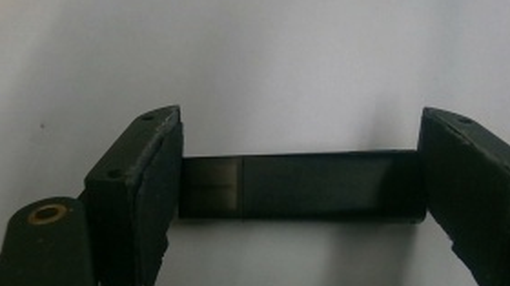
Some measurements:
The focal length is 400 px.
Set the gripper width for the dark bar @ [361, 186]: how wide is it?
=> 1.4 cm
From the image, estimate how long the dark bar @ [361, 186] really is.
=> 5.2 cm
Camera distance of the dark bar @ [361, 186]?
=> 8.5 cm
